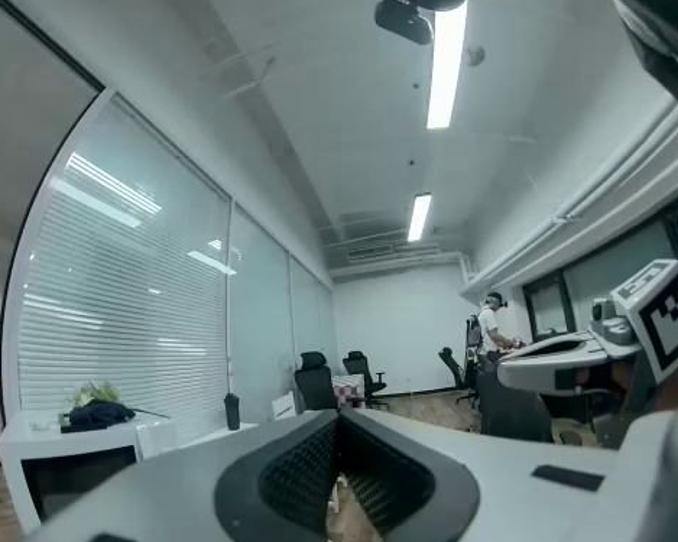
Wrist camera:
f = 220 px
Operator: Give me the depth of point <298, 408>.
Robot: ~1953 mm
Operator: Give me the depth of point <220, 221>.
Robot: ~1435 mm
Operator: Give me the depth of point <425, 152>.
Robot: ~2572 mm
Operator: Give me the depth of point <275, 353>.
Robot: ~1816 mm
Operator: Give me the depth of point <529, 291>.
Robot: ~3013 mm
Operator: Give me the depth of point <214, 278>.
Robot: ~1275 mm
